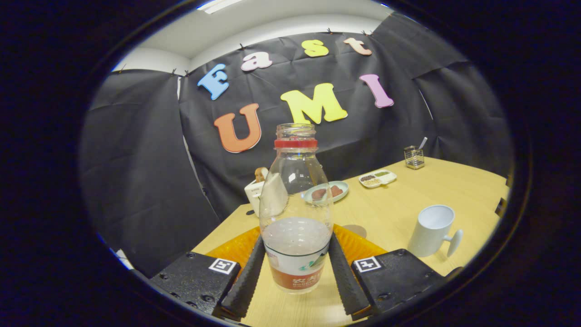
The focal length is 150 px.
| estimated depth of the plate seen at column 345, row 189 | 0.64 m |
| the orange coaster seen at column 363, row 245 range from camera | 0.09 m |
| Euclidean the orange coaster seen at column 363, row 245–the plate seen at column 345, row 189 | 0.57 m |
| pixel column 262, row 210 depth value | 0.11 m |
